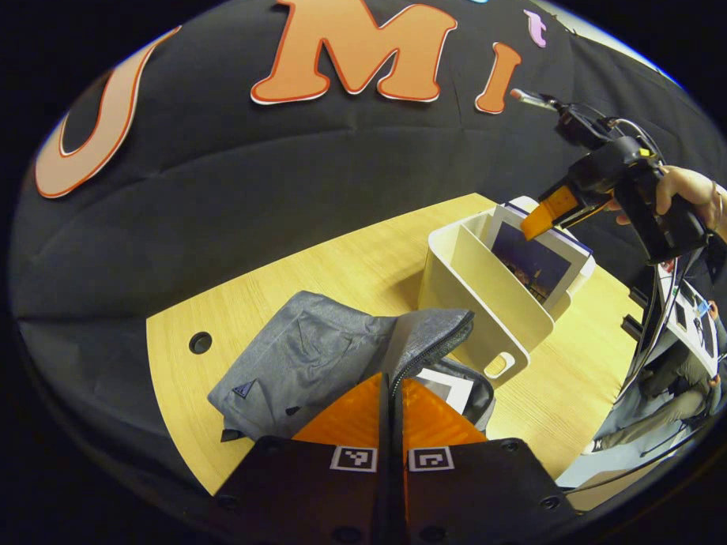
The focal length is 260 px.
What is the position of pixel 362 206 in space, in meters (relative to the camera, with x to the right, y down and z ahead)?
(-0.005, -0.184, 0.601)

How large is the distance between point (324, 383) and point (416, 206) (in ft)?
2.014

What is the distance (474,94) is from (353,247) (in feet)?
1.850

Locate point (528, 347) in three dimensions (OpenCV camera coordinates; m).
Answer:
(0.277, 0.146, 0.345)

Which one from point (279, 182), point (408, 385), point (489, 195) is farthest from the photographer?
point (489, 195)

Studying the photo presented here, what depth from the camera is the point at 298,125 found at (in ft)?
1.122

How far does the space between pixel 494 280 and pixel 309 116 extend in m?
0.432

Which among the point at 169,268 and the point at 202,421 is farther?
the point at 169,268

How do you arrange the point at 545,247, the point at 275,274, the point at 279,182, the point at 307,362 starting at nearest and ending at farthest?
the point at 545,247 → the point at 307,362 → the point at 279,182 → the point at 275,274

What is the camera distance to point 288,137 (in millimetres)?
352

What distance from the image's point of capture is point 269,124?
0.311 meters

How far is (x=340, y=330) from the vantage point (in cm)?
40.5

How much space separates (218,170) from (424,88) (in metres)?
0.426

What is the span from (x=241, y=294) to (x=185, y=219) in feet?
0.731

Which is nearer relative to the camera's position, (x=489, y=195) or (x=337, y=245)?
(x=337, y=245)

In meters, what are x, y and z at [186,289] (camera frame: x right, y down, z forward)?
(-0.398, 0.040, 0.463)

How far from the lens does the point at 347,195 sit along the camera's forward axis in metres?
0.543

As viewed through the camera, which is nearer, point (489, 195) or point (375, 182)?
point (375, 182)

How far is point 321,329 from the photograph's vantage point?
0.405 m

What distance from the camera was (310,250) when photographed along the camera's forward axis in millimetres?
609

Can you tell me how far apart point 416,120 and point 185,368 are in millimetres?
752

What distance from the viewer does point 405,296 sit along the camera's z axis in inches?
19.95

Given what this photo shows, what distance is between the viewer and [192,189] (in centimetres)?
32.3
